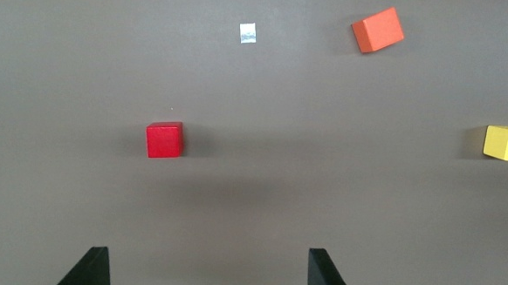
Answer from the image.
To land the fingertips on the red cube, translate the gripper 0.090 m to the left, 0.014 m up and 0.351 m forward.
